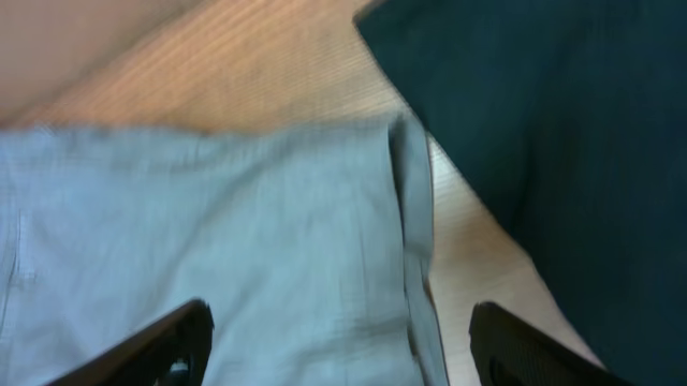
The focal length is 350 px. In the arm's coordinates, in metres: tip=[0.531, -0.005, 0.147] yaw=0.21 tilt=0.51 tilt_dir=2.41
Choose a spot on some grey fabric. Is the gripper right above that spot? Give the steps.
Grey fabric: pixel (273, 224)
Spot straight below the gripper: (409, 238)
Error right in the picture ≈ -0.105 m
Error up in the picture ≈ 0.004 m
Picture right, in the arm's axes = (cos(yaw), sin(yaw)) = (cos(0.21), sin(0.21)) = (0.978, 0.208)
Picture up, in the arm's axes = (-sin(yaw), cos(yaw)) = (-0.208, 0.978)
Move = error right × picture right + error up × picture up = -0.105 × (0.978, 0.208) + 0.004 × (-0.208, 0.978) = (-0.104, -0.018) m
Target = tip + move = (0.531, -0.005) + (-0.104, -0.018) = (0.427, -0.023) m
Length of the move = √((-0.104)² + (-0.018)²) = 0.106 m
Lined up (within 0.02 m)? 0.106 ≥ 0.02, so no
